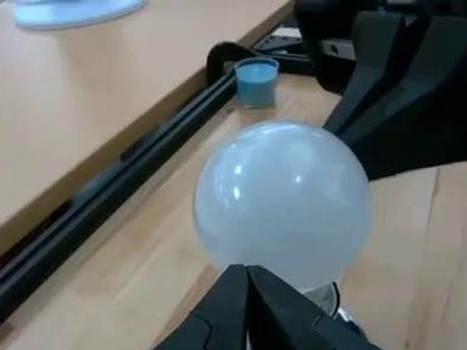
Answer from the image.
- Of the statements the small blue cap at (256, 80) is nearer or the frosted globe is nearer, regarding closeness to the lens, which one is an error?
A: the frosted globe is nearer
B: the small blue cap is nearer
- B
- Suppose a person claims the small blue cap at (256, 80) is closer to the lens than the frosted globe. Is that person right or wrong?
A: right
B: wrong
- B
